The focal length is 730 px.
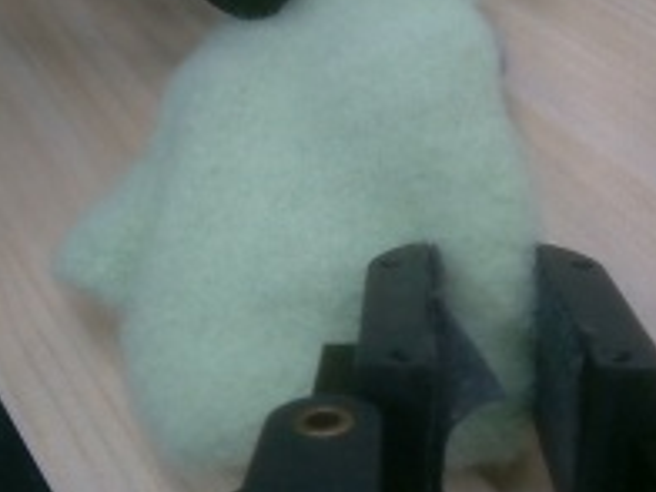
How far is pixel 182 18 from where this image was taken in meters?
0.18

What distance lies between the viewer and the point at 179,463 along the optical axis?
0.11 m

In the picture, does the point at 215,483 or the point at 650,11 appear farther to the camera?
the point at 650,11

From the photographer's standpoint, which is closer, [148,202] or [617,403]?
[617,403]

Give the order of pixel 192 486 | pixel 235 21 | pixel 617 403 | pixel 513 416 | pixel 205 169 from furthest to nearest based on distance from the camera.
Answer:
pixel 235 21 → pixel 205 169 → pixel 192 486 → pixel 513 416 → pixel 617 403

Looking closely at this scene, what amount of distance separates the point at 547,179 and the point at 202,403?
0.241 feet

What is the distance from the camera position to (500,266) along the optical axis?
0.09 meters

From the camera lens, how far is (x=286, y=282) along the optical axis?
99 millimetres

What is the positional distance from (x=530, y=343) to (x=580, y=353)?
1.7cm

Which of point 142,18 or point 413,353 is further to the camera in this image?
point 142,18

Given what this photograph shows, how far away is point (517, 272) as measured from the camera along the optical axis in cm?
8.9

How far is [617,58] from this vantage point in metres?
0.14

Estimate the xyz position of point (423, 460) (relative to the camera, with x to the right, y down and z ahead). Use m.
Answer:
(0.009, 0.021, 0.069)

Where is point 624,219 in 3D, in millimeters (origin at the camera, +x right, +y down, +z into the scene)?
(52, -5, 122)

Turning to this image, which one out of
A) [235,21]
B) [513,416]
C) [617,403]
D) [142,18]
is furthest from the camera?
[142,18]

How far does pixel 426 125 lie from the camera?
11.3 centimetres

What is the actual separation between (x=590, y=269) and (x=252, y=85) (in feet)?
0.26

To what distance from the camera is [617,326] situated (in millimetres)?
72

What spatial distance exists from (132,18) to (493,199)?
0.399ft

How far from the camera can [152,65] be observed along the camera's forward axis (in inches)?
6.83

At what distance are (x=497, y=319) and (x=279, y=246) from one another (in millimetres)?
33

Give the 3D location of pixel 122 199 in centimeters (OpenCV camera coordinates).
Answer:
(-3.8, -0.9, 14.2)

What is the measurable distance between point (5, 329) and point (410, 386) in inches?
4.11
